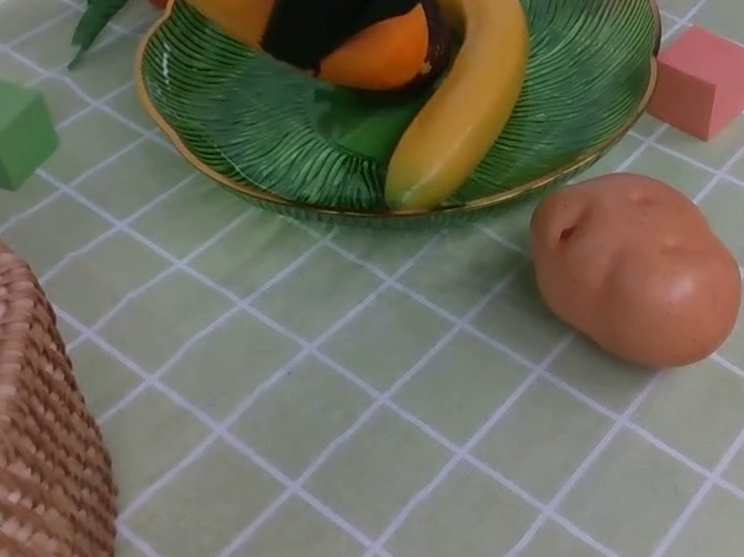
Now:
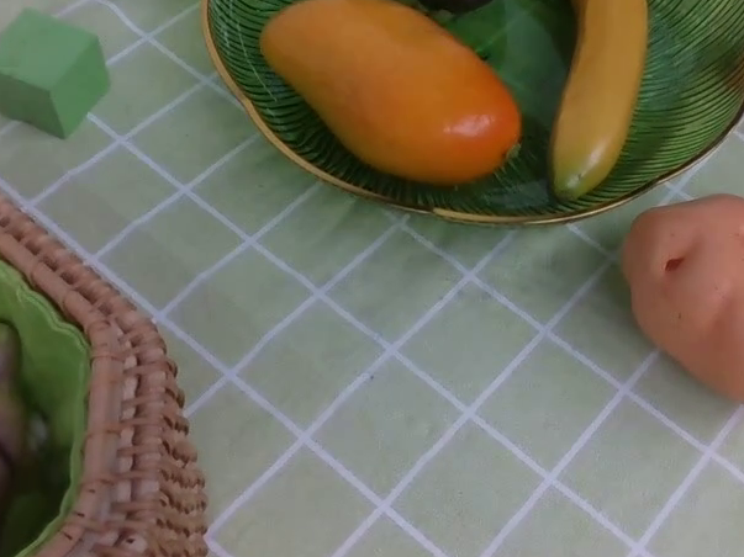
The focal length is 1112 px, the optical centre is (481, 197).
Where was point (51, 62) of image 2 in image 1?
out of view
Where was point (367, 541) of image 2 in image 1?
[276, 517]
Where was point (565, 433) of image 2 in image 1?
[478, 411]
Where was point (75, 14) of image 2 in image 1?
[33, 90]
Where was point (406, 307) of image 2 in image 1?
[327, 311]
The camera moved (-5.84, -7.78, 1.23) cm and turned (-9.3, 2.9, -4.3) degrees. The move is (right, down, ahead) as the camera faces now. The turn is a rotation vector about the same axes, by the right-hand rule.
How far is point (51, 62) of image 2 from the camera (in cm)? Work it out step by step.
Same point in image 1: out of view, so can't triangulate
Depth ≈ 47.6 cm
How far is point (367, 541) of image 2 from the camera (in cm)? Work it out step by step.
Same point in image 1: (276, 517)
Lens distortion: small
With the camera's turn undone = (276, 517) rotated by (9.3, -2.9, 4.3) degrees = (208, 313)
Disparity in y = 313 − 541 = -228 px
Pixels from centre = 313 − 197 = 116 px
Depth = (focal length × move down − pixels from centre × move ahead) ÷ disparity = (1112 × (-7.78) − 116 × 1.23) ÷ (-228) = (-8651.36 − 142.68) ÷ (-228) = -8794.04 ÷ (-228) = 38.6 cm
